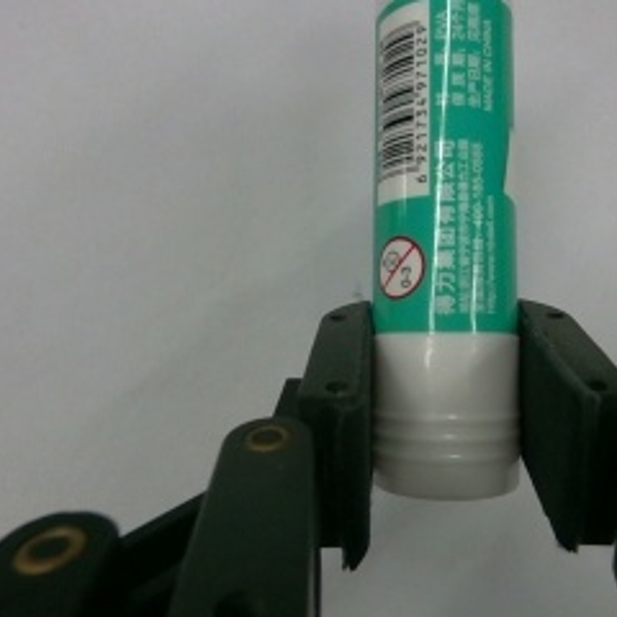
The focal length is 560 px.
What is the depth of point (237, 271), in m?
0.146
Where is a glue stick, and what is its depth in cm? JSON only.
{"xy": [443, 212], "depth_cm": 7.5}
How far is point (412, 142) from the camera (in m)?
0.076
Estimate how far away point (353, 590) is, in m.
0.129
